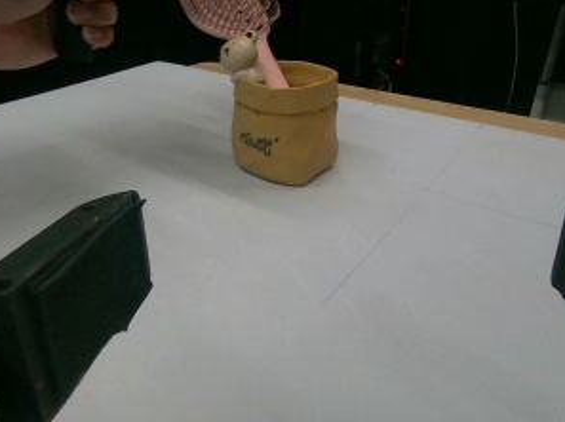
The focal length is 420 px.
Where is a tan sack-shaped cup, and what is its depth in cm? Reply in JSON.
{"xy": [284, 122], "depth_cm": 28.9}
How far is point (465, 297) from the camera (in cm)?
21.4
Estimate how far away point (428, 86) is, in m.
1.852
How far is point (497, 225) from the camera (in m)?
0.267
